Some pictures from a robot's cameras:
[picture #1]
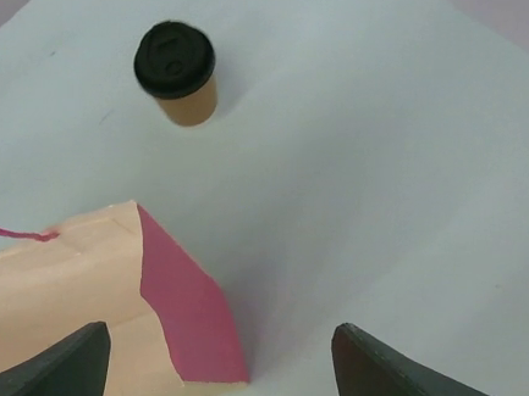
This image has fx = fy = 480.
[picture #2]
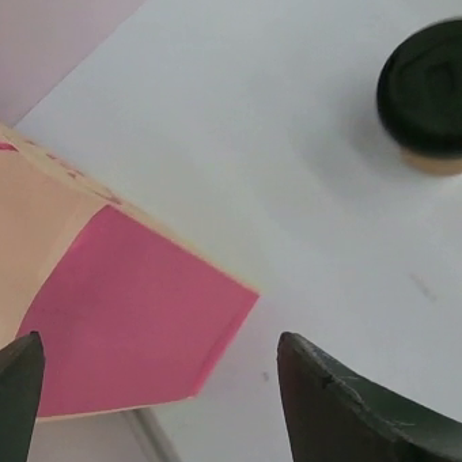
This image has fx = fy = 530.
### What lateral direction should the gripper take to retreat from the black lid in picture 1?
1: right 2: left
1

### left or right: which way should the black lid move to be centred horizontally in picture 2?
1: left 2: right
1

